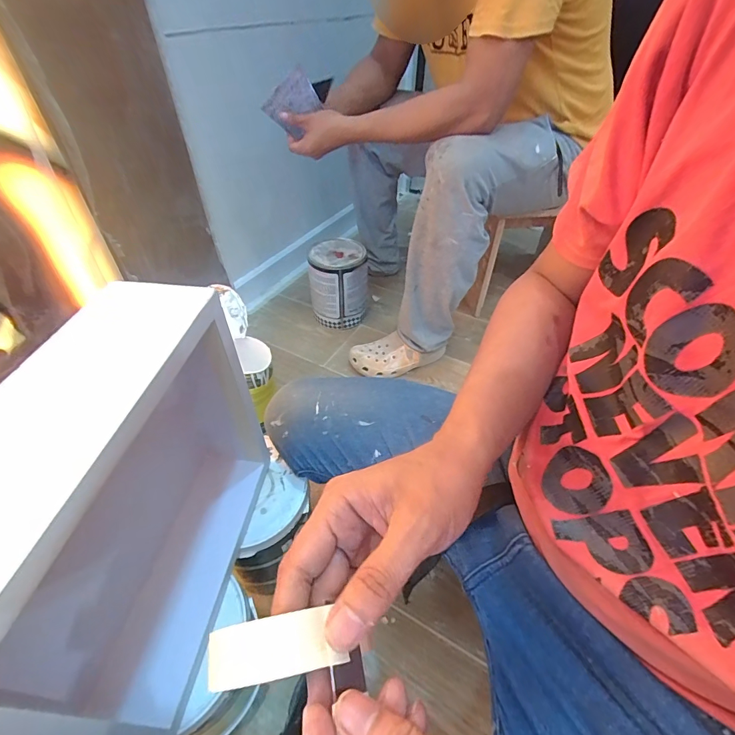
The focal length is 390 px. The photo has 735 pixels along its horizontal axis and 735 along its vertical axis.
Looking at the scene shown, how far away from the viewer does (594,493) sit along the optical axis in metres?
0.274

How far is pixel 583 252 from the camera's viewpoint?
0.307 meters

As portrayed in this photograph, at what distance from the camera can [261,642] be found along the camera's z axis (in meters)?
0.184

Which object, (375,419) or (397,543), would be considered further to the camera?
(375,419)

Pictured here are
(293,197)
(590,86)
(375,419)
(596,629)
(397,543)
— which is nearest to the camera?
(397,543)

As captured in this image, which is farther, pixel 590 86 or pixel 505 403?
pixel 590 86

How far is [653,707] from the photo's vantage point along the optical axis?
0.829 ft

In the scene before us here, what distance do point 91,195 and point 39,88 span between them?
160 mm

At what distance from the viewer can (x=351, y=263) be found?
101.2 centimetres

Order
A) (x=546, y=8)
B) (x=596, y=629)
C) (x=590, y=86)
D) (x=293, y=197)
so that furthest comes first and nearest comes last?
(x=293, y=197), (x=590, y=86), (x=546, y=8), (x=596, y=629)

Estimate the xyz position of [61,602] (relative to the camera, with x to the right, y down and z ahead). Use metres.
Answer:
(-0.262, 0.201, 0.330)

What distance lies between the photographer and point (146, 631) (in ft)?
1.380

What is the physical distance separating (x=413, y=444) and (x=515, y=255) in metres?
1.160

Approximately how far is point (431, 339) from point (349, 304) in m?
0.262

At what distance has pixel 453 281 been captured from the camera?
82.7 cm

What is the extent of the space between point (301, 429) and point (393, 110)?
0.564 m

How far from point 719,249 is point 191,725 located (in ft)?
1.855

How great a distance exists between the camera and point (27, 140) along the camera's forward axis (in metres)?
0.579

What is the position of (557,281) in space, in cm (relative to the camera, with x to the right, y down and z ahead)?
(17.1, -7.8, 34.9)

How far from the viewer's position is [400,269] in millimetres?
1331

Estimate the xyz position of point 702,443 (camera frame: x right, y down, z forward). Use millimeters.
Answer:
(191, 43, 221)

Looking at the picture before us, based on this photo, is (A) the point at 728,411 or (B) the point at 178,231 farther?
(B) the point at 178,231

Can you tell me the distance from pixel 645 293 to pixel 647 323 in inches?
0.71
